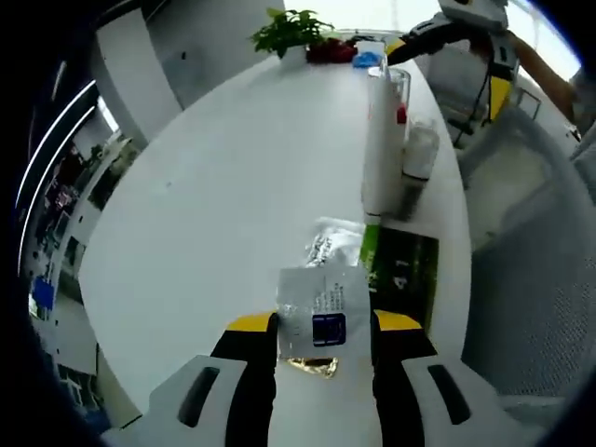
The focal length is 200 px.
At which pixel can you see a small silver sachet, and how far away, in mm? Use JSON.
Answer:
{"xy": [324, 306], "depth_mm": 127}

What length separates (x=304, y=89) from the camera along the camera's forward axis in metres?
0.510

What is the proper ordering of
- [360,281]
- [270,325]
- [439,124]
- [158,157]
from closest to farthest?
[270,325] < [360,281] < [439,124] < [158,157]

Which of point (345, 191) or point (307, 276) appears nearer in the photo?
point (307, 276)

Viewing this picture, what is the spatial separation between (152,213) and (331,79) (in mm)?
679

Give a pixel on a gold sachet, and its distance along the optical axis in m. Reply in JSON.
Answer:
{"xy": [311, 367], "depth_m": 0.168}

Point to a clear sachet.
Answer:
(334, 245)

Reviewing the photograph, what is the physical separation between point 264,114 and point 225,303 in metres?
0.465

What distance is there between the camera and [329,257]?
0.738 feet

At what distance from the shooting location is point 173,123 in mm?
668

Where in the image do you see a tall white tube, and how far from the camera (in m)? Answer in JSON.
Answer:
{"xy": [376, 140], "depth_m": 0.123}

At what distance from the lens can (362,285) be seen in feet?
0.436

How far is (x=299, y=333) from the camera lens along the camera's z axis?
121 mm

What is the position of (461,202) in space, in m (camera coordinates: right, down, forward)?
(0.213, -0.040, 0.233)

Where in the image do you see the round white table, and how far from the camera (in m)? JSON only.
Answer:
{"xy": [233, 168], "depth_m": 0.345}

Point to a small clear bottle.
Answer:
(415,166)

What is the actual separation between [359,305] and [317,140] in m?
0.310

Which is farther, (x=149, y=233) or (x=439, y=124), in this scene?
(x=439, y=124)

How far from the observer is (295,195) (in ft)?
0.924

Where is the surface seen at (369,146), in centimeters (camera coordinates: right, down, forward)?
(3.9, -6.3, 13.6)

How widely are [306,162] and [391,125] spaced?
22.0 centimetres

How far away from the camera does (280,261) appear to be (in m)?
0.234

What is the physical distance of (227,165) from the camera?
354 millimetres
